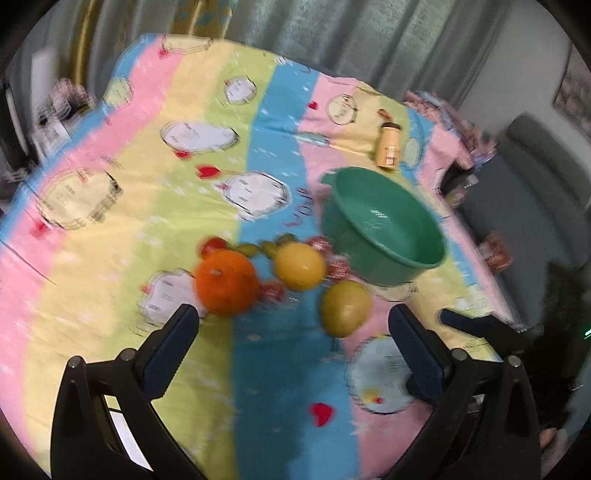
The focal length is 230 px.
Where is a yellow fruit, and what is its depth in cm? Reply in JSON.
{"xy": [298, 265], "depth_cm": 23.5}
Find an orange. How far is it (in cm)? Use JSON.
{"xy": [226, 282], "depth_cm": 18.7}
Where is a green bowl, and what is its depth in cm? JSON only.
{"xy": [374, 222], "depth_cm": 39.7}
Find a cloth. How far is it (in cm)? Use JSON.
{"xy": [105, 230], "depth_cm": 21.0}
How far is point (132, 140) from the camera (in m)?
0.331
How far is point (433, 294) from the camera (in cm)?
32.8
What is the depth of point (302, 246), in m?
0.248
